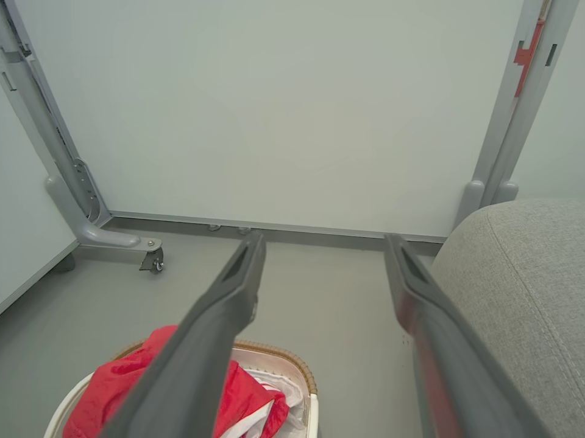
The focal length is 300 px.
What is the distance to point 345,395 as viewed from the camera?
0.50 metres

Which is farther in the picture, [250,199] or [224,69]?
[250,199]

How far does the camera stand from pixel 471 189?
0.63m

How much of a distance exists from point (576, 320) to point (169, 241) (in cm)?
94.3

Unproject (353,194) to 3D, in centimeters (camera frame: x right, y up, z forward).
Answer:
(15.1, 6.0, 72.3)

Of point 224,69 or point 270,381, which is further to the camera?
point 224,69

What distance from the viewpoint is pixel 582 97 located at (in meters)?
0.51

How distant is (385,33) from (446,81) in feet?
0.47

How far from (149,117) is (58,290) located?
508 mm

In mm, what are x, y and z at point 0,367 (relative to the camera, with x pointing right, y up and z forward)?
(-601, -305, 599)

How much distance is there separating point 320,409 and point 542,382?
38.2 cm

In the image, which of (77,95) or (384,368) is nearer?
(384,368)

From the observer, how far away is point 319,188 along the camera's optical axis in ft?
2.41

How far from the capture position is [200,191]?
2.688ft

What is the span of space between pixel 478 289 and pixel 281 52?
54.3cm

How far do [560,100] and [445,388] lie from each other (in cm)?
71.2

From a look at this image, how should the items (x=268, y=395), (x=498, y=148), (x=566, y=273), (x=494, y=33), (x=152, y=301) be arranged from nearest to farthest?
1. (x=566, y=273)
2. (x=268, y=395)
3. (x=494, y=33)
4. (x=498, y=148)
5. (x=152, y=301)

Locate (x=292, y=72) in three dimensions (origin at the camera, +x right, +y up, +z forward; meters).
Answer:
(0.002, 0.291, 0.611)

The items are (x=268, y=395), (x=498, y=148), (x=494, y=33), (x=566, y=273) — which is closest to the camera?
(x=566, y=273)

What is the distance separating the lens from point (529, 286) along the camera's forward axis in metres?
0.26

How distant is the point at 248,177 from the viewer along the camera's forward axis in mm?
763

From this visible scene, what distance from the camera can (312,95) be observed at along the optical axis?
0.62 metres

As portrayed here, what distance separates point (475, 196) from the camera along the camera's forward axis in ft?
2.09
